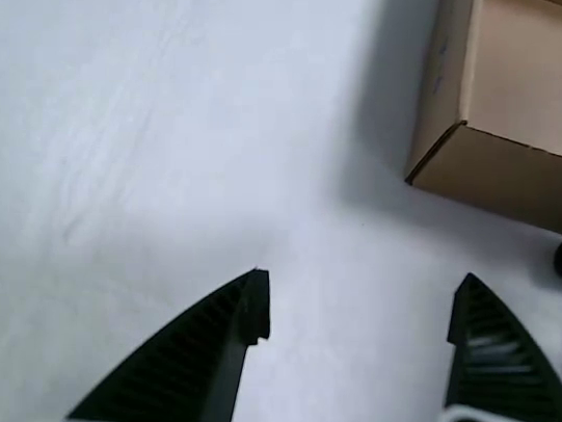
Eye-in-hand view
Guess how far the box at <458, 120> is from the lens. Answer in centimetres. 17.3 centimetres.
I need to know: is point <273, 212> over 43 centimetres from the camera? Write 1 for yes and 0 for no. 0
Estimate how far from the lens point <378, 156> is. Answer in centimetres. 22.9 centimetres.
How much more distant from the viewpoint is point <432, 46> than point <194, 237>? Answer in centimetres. 5.9 centimetres.
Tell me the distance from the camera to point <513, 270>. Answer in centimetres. 21.1 centimetres.
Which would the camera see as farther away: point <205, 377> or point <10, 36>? Point <10, 36>.
